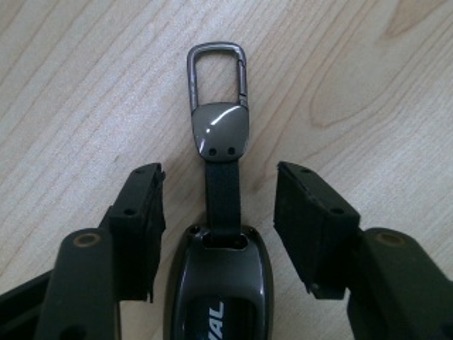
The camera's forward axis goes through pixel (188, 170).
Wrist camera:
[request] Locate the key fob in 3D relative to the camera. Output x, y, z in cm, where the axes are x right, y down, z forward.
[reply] 1.2, 4.2, 11.2
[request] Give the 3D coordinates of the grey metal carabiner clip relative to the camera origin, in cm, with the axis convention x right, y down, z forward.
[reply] 1.1, -1.8, 11.0
